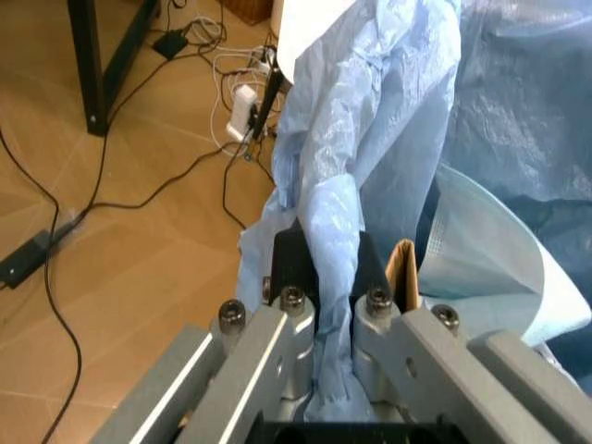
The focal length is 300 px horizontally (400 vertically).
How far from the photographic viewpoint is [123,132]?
3.622ft

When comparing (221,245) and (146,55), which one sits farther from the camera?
(146,55)

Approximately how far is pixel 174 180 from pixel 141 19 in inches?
26.83

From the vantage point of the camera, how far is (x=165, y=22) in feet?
4.923

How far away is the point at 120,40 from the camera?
1345 millimetres

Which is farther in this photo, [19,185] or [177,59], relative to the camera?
[177,59]

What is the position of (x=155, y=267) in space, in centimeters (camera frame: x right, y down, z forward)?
(-42.7, 9.9, 91.1)

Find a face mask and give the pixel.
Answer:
(486, 277)

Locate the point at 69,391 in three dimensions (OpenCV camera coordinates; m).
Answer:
(-0.536, 0.297, 0.704)

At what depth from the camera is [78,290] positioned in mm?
807

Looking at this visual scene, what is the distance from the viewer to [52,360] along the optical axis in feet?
2.357

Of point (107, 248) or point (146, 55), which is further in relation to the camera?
point (146, 55)

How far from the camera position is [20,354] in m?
0.703

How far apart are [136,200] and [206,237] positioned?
9.77 inches

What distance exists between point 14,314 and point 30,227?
202 mm

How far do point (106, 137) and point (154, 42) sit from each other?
1.724 feet

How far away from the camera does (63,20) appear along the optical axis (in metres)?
1.263

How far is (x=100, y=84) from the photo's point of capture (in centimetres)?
96.0
